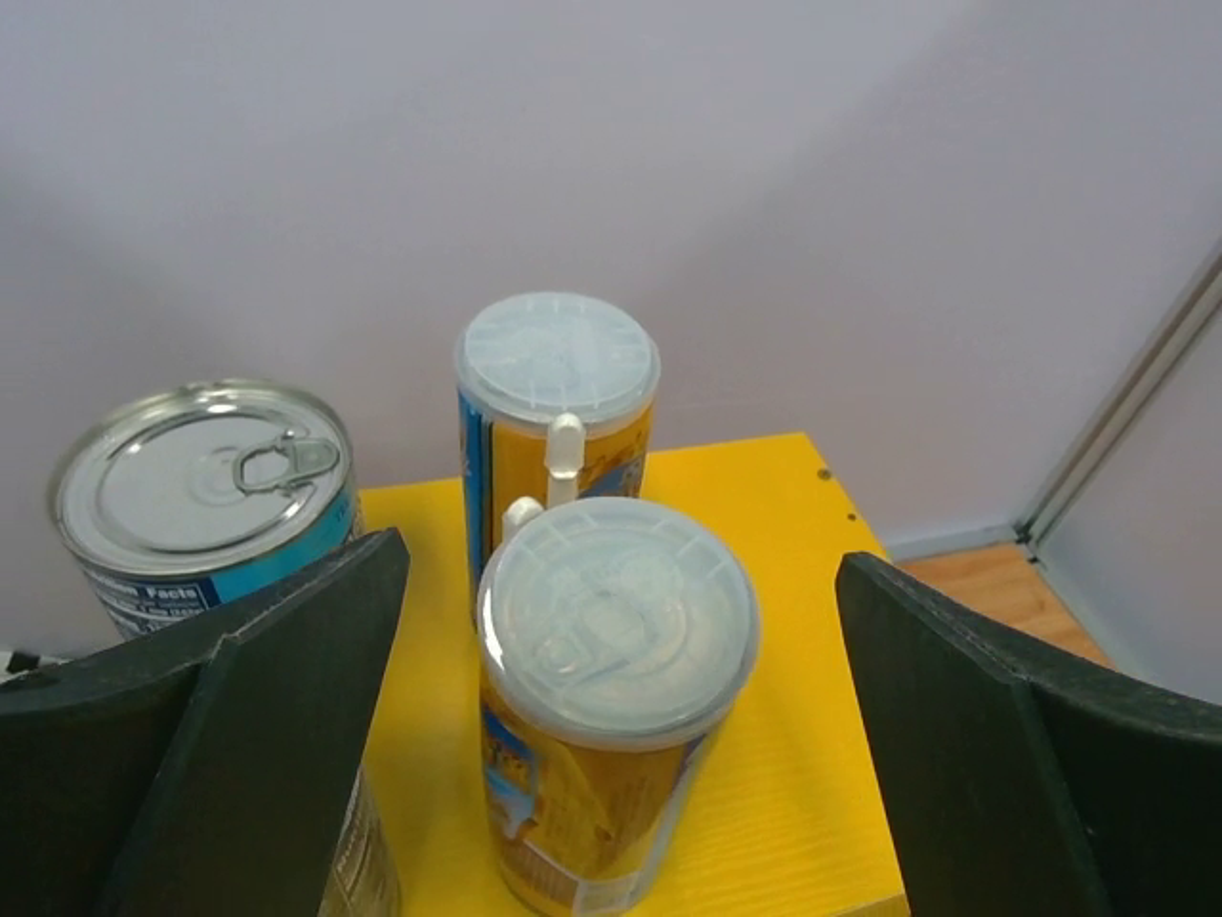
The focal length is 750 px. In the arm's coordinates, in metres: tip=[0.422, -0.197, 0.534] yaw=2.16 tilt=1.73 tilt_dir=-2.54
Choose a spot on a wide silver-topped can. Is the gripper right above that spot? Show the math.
Wide silver-topped can: pixel (201, 501)
Spot straight below the gripper: (607, 631)
Error right in the picture ~ -0.120 m
Error up in the picture ~ 0.056 m
Picture right, in the arm's axes = (cos(yaw), sin(yaw)) = (cos(2.16), sin(2.16)) = (-0.556, 0.831)
Picture up, in the arm's axes = (-sin(yaw), cos(yaw)) = (-0.831, -0.556)
Move = error right * picture right + error up * picture up = -0.120 * (-0.556, 0.831) + 0.056 * (-0.831, -0.556) = (0.020, -0.131) m
New position = tip + move = (0.422, -0.197) + (0.020, -0.131) = (0.442, -0.328) m
Distance to move = sqrt(0.020**2 + (-0.131)**2) = 0.133 m
Lined up (within 0.02 m)? 0.133 >= 0.02, so no
